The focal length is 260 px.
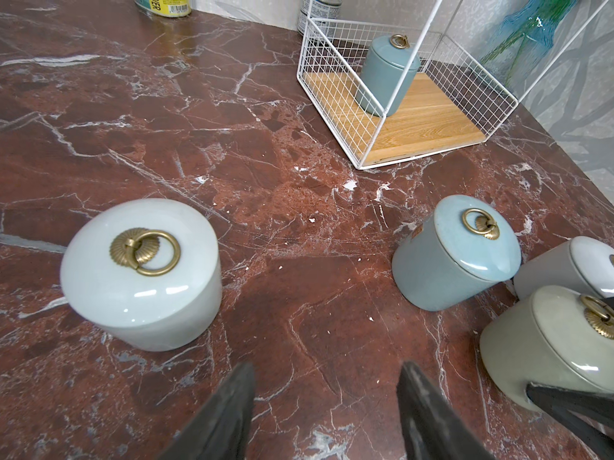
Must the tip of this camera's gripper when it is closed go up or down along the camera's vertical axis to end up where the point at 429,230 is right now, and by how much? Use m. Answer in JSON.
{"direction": "up", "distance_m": 0.050}

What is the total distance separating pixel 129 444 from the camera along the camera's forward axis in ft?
0.56

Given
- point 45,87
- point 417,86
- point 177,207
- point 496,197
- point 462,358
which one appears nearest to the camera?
point 177,207

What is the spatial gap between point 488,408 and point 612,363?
102mm

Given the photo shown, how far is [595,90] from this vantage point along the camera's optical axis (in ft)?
1.77

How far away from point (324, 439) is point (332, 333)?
7.1 cm

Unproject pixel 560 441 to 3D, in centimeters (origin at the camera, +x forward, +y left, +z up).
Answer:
(22.1, -23.4, -18.2)

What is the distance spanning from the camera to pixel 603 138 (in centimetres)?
53.1

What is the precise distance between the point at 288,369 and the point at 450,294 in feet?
0.50

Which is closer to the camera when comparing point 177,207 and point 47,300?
point 177,207

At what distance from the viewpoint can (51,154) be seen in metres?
0.26

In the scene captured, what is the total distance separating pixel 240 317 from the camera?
220mm

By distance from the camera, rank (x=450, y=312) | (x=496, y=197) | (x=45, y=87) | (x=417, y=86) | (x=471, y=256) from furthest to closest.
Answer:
(x=417, y=86)
(x=496, y=197)
(x=45, y=87)
(x=450, y=312)
(x=471, y=256)

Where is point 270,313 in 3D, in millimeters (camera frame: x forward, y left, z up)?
(227, 31, -68)

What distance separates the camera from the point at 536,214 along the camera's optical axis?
1.283ft

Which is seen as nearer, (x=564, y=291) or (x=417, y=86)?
(x=564, y=291)

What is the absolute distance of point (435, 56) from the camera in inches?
25.35

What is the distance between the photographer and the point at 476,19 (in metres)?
0.59

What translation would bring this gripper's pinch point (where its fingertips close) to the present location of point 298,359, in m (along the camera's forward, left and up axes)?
(0.118, 0.014, -0.050)

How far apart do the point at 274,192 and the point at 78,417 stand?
220 mm

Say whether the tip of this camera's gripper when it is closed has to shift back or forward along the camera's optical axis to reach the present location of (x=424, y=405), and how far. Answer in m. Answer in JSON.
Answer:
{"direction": "back", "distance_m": 0.026}

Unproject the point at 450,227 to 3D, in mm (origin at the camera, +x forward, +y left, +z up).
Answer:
(204, -118, 2)

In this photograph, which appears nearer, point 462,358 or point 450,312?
point 462,358

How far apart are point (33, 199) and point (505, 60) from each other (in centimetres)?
87.1

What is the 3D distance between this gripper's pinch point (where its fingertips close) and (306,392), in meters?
0.13

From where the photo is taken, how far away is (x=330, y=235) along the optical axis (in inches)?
11.06

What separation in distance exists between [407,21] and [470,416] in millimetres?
696
